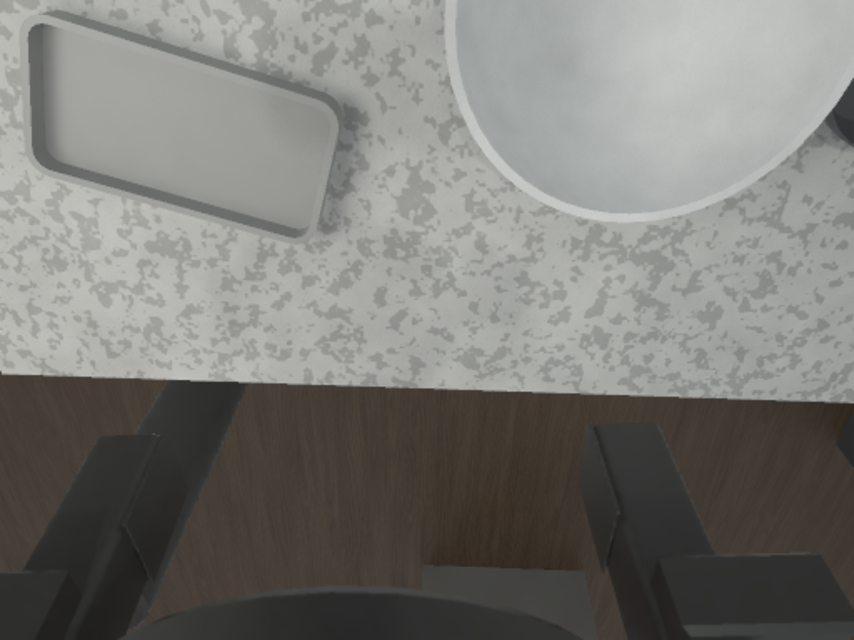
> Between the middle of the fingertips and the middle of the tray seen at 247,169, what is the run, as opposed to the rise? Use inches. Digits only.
5
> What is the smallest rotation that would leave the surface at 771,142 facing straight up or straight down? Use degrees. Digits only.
87
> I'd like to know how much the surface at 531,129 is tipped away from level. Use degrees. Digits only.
59
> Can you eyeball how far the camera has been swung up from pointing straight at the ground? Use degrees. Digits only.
32
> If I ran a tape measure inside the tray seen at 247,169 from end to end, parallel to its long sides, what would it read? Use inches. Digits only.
6
